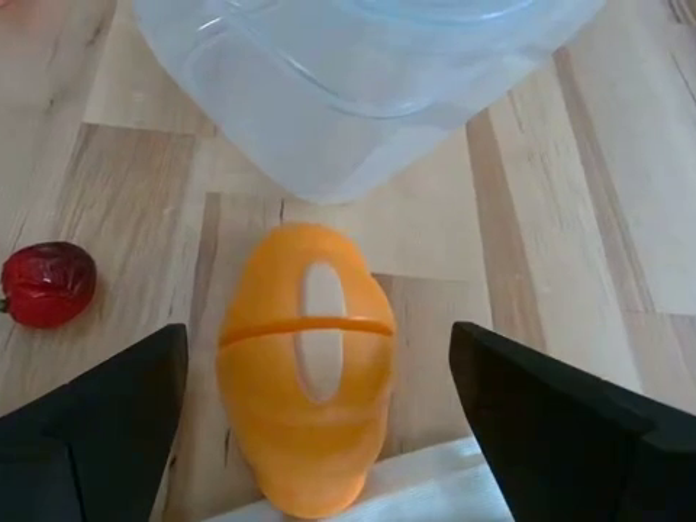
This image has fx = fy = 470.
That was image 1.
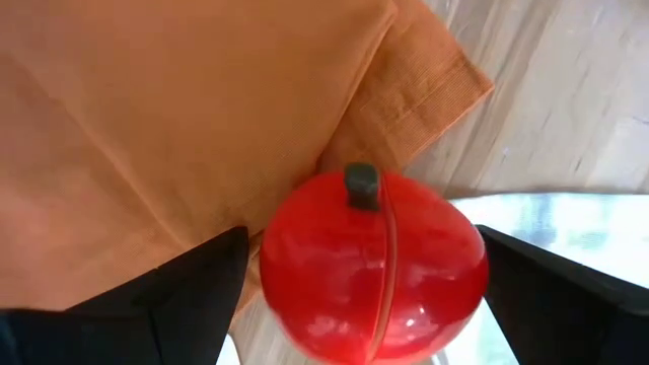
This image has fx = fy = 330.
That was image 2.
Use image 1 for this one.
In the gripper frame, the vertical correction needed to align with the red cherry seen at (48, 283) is 1 cm up.
